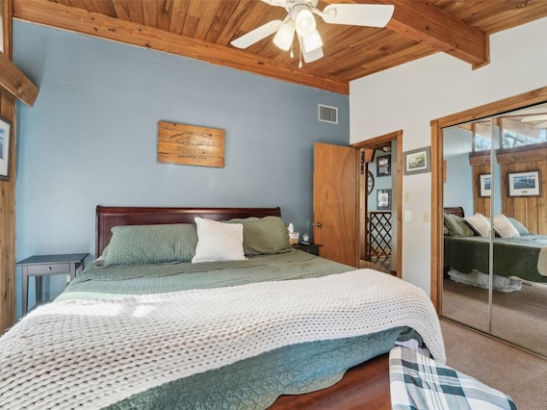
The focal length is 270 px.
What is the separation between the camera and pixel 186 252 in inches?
86.7

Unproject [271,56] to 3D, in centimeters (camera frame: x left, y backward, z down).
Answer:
(3, -324, -179)

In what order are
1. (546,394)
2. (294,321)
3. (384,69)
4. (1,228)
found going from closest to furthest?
1. (294,321)
2. (546,394)
3. (1,228)
4. (384,69)

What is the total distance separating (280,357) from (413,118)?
3.05 m

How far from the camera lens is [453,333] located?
8.24ft

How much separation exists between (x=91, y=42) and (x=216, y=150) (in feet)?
5.04

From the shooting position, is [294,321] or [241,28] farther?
[241,28]

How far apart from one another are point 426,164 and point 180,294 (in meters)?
2.84

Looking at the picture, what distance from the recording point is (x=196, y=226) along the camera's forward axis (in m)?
2.46

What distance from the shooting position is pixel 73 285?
60.1 inches

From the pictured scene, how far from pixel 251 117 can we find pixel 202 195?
1136 millimetres

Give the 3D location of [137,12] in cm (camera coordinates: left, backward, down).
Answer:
(128, -251, -181)

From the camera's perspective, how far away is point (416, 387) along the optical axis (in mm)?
1158

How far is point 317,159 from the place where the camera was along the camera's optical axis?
3501mm

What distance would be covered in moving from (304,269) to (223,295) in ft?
2.52

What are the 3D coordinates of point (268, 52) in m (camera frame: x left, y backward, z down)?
(0.06, -3.16, -1.79)

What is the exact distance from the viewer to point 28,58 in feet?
7.93

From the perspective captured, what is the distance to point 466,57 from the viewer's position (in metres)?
2.44

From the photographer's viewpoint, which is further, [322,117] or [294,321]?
[322,117]

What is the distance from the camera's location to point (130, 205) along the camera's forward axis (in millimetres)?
2703

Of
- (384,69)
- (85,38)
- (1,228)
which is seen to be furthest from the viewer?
(384,69)

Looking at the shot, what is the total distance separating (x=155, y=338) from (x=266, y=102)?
10.00 ft

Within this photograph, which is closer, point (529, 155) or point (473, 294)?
point (529, 155)
